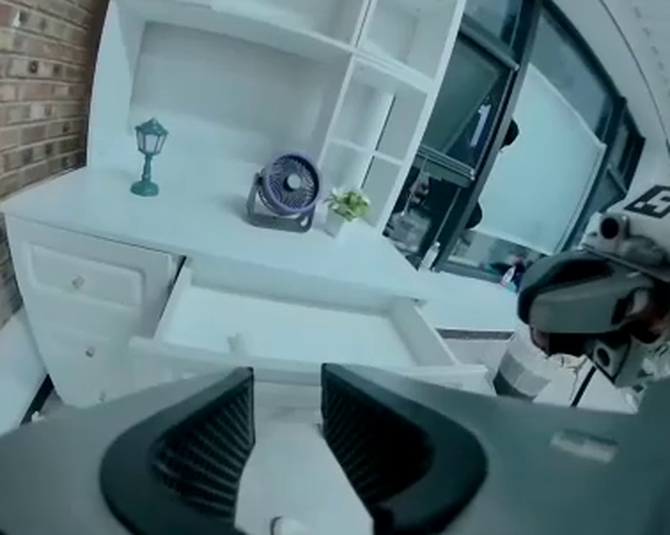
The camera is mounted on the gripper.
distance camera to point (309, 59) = 82.7cm
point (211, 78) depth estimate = 75.6cm
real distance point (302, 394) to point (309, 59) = 105.9cm
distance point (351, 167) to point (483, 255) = 172.8cm
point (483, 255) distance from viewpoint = 229.4cm
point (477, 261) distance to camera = 230.5cm
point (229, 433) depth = 9.1cm
